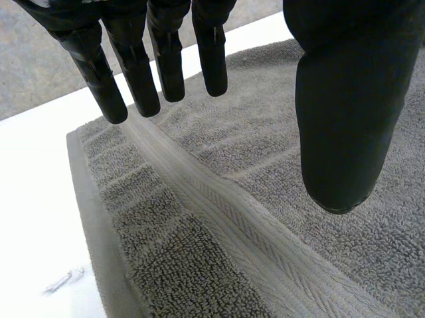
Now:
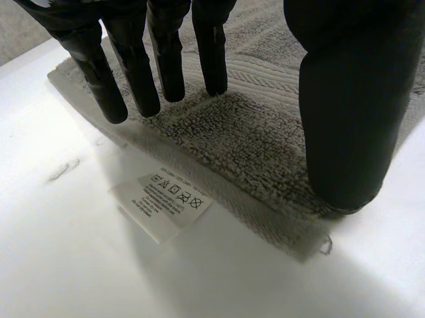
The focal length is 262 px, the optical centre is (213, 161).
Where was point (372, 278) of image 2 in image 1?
out of view
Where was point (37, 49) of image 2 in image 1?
[63, 99]
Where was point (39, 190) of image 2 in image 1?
[32, 304]
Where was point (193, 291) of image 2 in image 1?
out of view
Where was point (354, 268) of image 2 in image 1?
out of view
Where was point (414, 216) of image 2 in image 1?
out of view
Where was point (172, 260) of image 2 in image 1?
out of view
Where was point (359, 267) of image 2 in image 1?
out of view
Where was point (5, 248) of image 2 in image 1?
out of view
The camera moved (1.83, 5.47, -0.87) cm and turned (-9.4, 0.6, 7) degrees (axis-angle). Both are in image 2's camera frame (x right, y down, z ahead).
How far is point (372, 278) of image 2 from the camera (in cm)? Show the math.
Match in image 1: out of view, so can't triangulate
Estimated depth ≈ 8.8 cm
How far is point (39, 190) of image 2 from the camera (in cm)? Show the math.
Match in image 1: (32, 304)
Lens distortion: small
With the camera's turn undone = (32, 304) rotated by (9.4, -0.6, -7) degrees = (57, 272)
Disparity in y = 272 - 190 = 82 px
Pixels from centre = 272 - 161 = 111 px
Depth = (focal length × move down - pixels from centre × move ahead) / disparity = (262 × 5.47 - 111 × (-0.87)) / 82 = (1433.14 - (-96.57)) / 82 = 1529.71 / 82 = 18.7 cm
